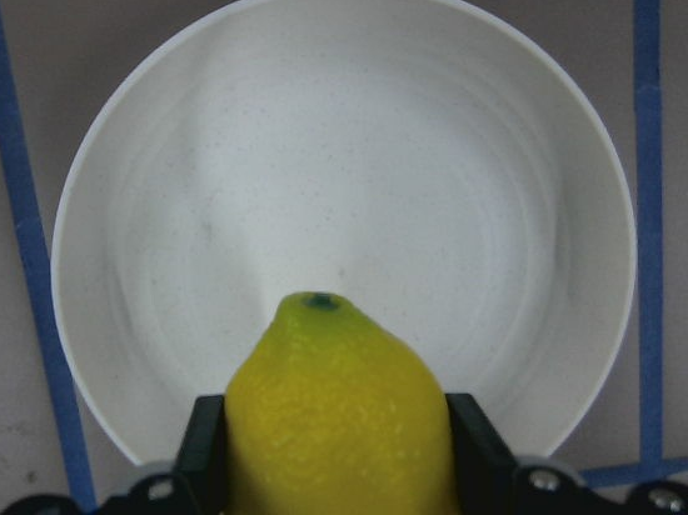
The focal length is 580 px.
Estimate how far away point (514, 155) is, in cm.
20.7
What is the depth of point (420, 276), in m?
0.219
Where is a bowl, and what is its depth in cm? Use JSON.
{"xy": [364, 140], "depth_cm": 20.8}
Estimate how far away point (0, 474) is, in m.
0.230
